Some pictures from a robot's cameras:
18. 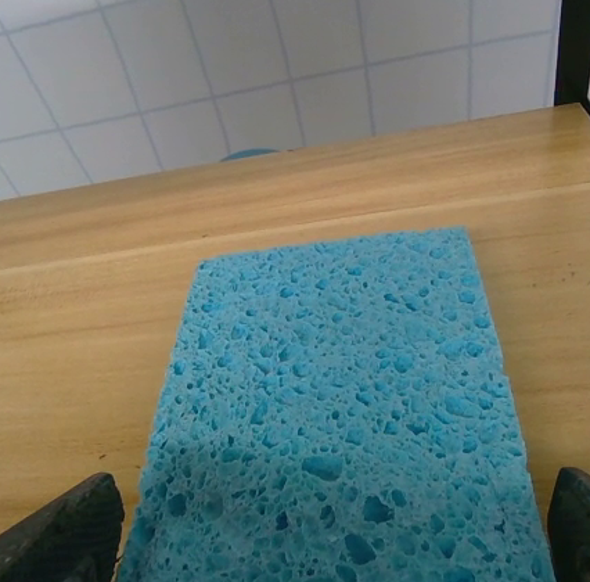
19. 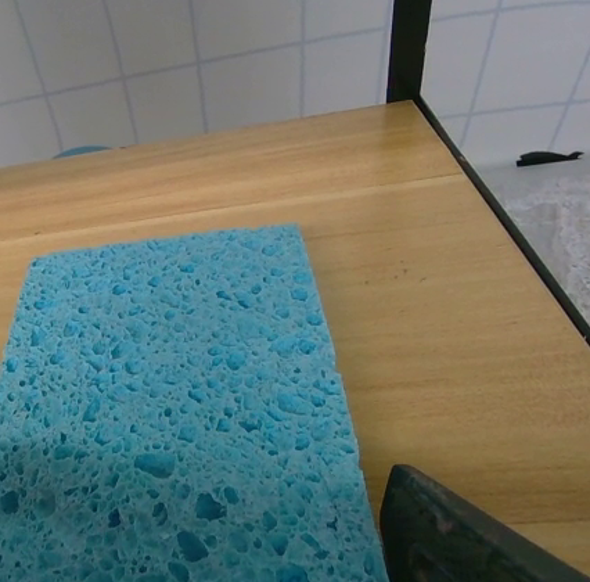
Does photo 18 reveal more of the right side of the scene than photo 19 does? No
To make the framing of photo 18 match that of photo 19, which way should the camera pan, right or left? Right
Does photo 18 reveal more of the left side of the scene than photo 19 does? Yes
